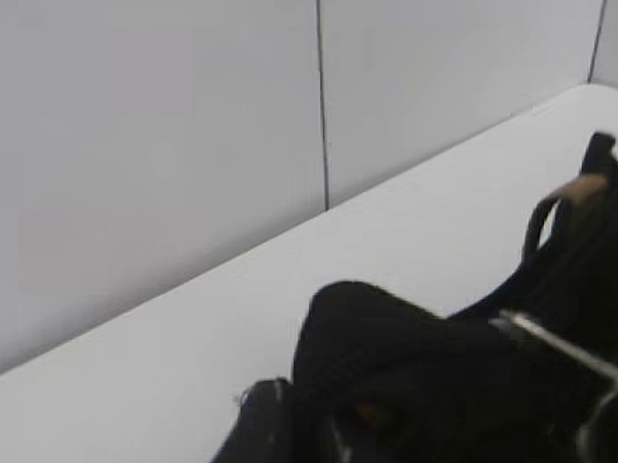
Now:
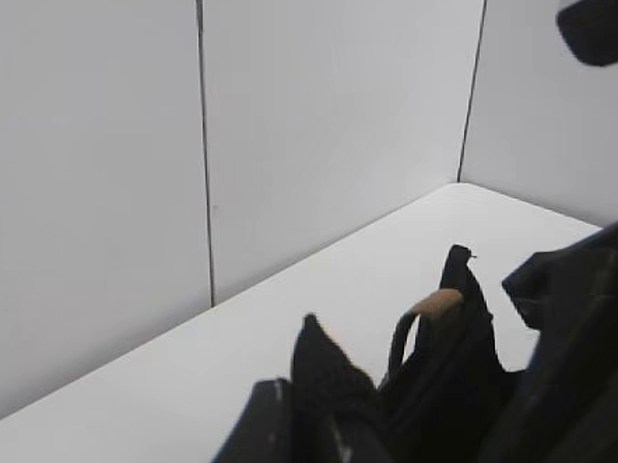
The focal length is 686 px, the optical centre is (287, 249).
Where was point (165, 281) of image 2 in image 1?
[279, 183]
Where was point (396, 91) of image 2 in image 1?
out of view
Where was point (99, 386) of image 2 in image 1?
[217, 284]
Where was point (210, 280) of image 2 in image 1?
[324, 183]
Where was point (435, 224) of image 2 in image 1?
[565, 124]
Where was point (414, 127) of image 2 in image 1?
[545, 20]
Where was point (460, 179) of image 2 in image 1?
[591, 80]
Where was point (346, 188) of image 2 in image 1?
[466, 87]
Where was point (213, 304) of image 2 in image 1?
[327, 207]
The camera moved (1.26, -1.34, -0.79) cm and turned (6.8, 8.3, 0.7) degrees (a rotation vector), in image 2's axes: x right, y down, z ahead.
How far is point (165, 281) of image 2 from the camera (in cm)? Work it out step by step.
Same point in image 1: (279, 183)
Lens distortion: small
With the camera's turn undone = (279, 183) rotated by (-6.8, -8.3, -0.7) degrees = (179, 265)
Parallax in y = 265 - 281 = -16 px
Pixels from centre = 265 - 249 = 16 px
Depth = (focal length × move down - pixels from centre × move ahead) / parallax = (686 × (-1.34) - 16 × (-0.79)) / (-16) = (-919.24 - (-12.64)) / (-16) = -906.6 / (-16) = 56.7 cm
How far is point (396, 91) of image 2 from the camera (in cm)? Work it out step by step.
Same point in image 1: out of view, so can't triangulate
Depth by eye ≈ 71.5 cm
